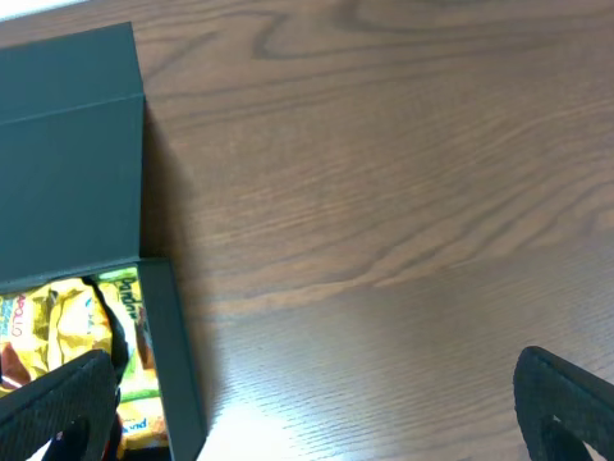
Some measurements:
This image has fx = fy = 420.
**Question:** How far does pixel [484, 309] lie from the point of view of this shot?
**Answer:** 0.405 m

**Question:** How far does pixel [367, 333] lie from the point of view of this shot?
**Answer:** 0.404 m

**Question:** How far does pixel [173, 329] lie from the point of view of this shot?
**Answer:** 0.370 m

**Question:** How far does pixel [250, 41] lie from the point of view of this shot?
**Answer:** 0.416 m

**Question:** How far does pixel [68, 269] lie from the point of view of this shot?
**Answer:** 0.326 m

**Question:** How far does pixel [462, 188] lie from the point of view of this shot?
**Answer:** 0.409 m

